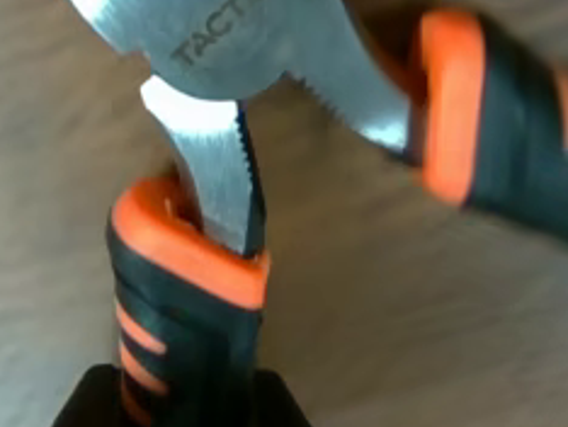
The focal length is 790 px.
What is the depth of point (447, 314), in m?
0.093
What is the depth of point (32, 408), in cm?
10.3
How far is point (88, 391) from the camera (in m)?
0.083
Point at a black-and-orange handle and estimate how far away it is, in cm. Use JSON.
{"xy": [185, 287], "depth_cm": 7.4}
